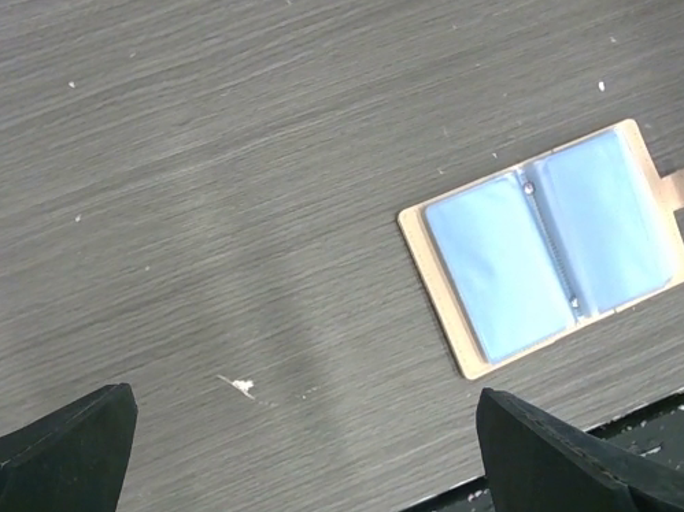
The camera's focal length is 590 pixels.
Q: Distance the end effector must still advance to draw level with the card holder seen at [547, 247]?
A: 16.9cm.
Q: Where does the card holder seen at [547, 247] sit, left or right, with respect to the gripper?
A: Right.
